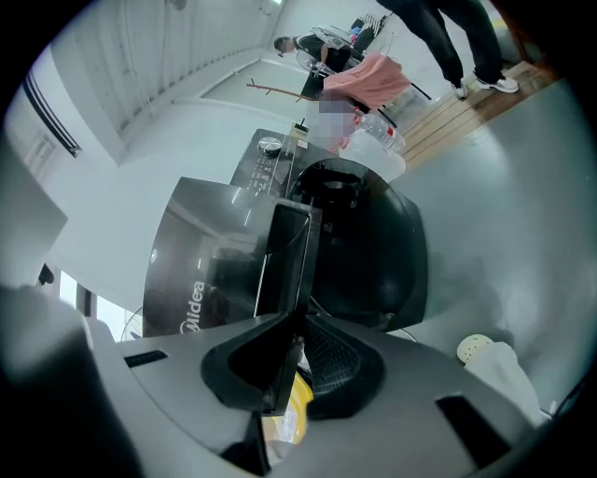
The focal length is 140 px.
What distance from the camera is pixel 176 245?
104 millimetres

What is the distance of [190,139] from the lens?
3.215ft

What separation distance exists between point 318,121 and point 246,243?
142.7 centimetres

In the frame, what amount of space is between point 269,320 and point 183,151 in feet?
5.233

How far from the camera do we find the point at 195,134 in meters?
1.006

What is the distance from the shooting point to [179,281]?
0.327ft

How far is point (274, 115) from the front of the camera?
1.444m

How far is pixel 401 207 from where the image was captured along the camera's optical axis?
38.2 centimetres

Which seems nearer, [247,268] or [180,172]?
[247,268]

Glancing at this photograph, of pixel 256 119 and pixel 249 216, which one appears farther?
pixel 256 119

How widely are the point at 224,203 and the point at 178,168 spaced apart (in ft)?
4.471

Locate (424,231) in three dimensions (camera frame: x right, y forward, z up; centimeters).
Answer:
(46.9, 42.2, 4.1)

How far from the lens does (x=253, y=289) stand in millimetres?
108

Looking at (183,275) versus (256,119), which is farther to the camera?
(256,119)

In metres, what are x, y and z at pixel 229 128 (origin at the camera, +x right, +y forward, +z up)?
(-0.733, 1.167, 1.205)

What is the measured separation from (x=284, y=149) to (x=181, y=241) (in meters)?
0.342

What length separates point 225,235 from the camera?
0.112 meters

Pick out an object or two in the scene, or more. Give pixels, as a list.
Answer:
- panel (291, 251)
